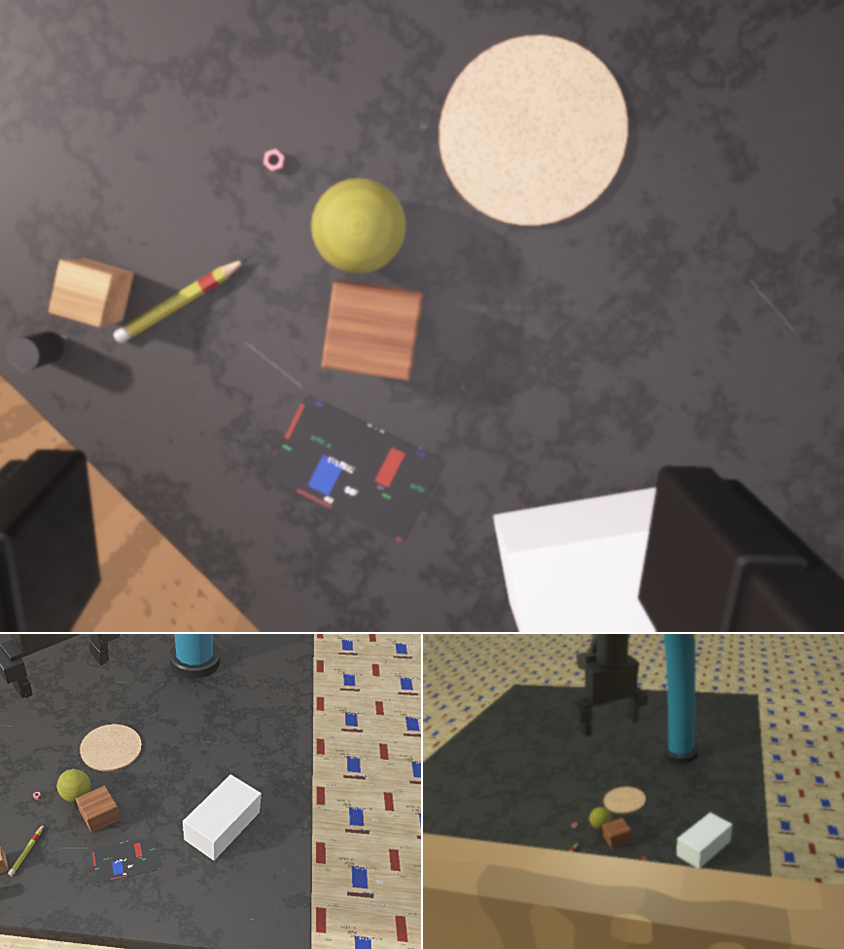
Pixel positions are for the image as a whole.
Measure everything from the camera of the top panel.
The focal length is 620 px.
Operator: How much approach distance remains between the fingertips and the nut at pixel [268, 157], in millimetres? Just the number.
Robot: 261
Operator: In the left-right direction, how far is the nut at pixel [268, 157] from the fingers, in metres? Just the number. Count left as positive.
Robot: +0.055
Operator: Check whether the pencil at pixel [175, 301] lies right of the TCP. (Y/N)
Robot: N
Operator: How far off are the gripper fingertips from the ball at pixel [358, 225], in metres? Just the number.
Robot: 0.211
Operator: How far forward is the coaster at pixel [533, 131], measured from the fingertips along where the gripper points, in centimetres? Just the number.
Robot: 25.9
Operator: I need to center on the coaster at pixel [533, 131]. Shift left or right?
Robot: right
